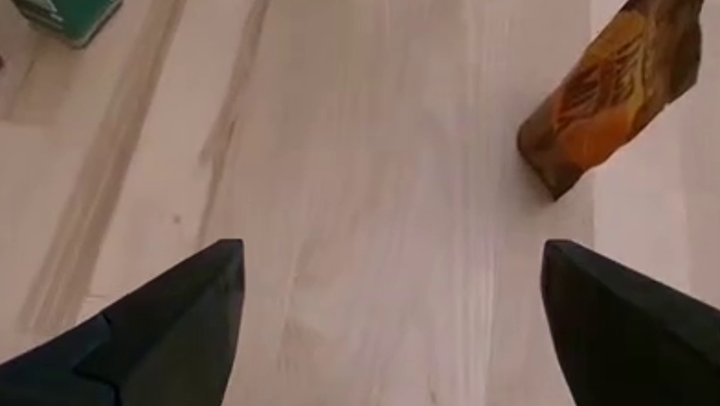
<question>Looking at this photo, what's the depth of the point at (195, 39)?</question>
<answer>roughly 32.4 cm</answer>
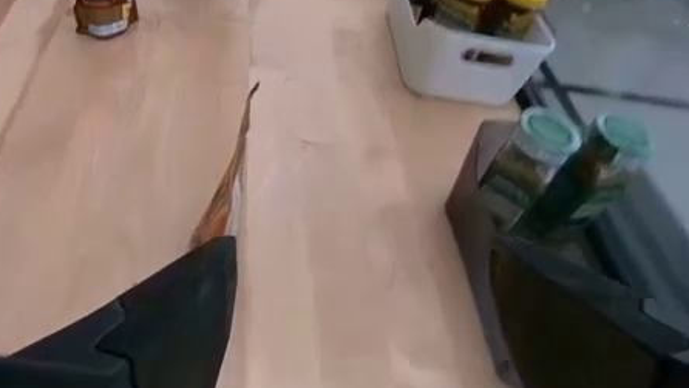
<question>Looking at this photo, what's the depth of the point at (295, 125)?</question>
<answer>roughly 45.5 cm</answer>
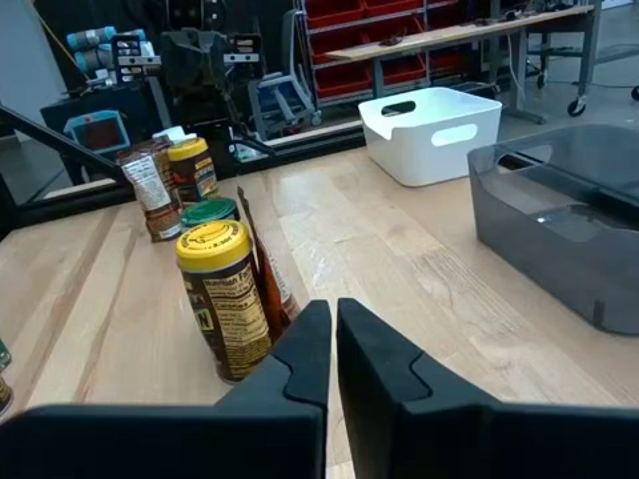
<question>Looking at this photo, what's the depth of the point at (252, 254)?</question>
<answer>roughly 27.5 cm</answer>
